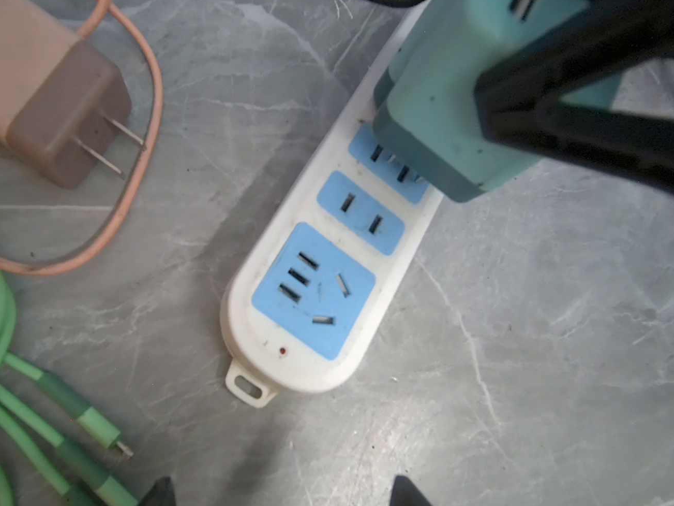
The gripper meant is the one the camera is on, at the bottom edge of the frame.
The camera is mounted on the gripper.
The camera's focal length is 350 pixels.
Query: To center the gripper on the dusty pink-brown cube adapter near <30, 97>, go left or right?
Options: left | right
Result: left
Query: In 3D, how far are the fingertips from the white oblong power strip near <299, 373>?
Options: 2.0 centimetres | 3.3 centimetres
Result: 3.3 centimetres
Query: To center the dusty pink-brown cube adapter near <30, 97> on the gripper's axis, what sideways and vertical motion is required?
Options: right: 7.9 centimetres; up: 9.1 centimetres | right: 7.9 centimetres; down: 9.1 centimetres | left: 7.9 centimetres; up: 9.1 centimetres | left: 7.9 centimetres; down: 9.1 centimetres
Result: left: 7.9 centimetres; up: 9.1 centimetres
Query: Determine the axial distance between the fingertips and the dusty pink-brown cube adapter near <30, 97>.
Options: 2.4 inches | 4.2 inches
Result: 2.4 inches
